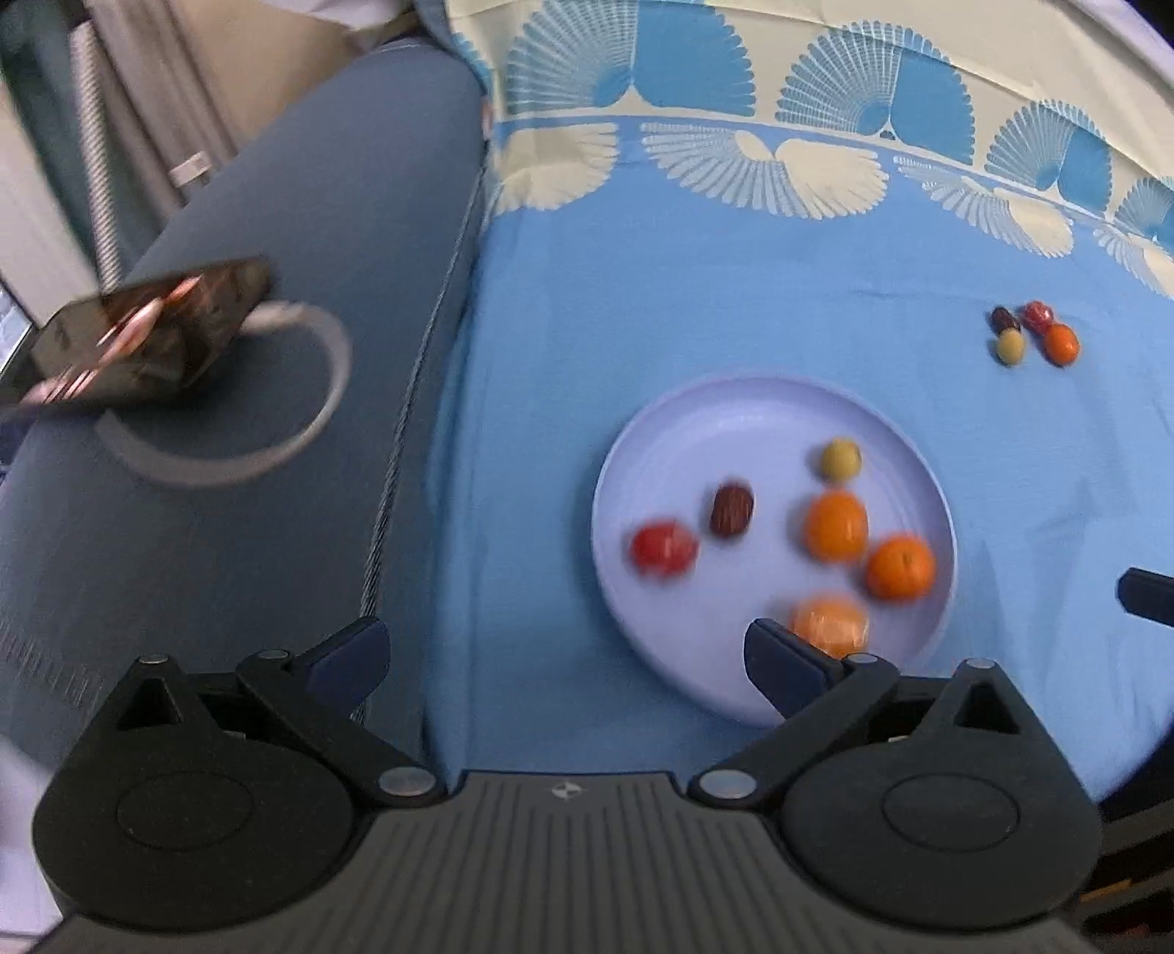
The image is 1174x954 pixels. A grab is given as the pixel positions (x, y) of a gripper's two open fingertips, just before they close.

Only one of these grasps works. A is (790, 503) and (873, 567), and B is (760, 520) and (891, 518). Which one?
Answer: B

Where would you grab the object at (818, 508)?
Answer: [[787, 569], [872, 503]]

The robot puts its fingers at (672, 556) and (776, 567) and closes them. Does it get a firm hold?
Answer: No

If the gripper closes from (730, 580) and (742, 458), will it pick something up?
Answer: Yes

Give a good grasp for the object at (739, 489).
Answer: [[692, 502], [769, 528]]

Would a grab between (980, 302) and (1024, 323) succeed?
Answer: No

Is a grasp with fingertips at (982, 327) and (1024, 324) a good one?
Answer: Yes

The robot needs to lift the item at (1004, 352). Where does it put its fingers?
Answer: [[989, 337], [1025, 357]]

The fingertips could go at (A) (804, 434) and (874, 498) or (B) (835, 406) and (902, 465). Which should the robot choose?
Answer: A

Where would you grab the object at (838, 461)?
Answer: [[817, 438], [864, 492]]

